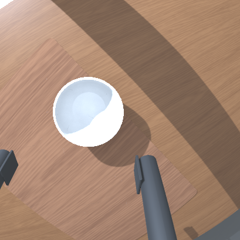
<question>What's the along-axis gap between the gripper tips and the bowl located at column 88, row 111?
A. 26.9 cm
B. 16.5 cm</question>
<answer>B.</answer>
